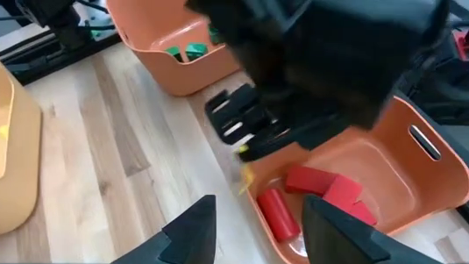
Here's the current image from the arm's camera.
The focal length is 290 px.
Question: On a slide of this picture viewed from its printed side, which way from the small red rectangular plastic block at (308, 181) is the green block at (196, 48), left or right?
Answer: left

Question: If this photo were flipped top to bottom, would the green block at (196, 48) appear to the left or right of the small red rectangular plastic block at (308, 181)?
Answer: left

